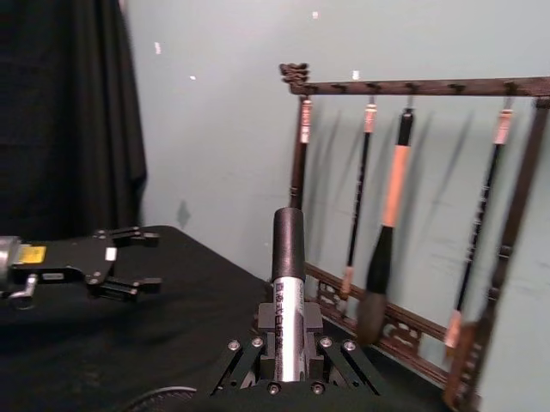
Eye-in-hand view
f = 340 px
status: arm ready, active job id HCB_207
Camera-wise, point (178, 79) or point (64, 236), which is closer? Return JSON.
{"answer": "point (178, 79)"}
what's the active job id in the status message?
the active job id is HCB_207.
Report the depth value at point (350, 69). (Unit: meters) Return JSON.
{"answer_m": 0.445}
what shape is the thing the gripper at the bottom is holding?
it's shaped like a cylinder.
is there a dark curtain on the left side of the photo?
yes, a dark curtain hangs on the left.
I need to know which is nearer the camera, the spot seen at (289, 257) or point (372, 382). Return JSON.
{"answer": "point (372, 382)"}
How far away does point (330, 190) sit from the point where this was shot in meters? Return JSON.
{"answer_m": 0.489}
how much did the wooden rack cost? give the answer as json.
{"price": null, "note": "can't tell the price from a photo"}
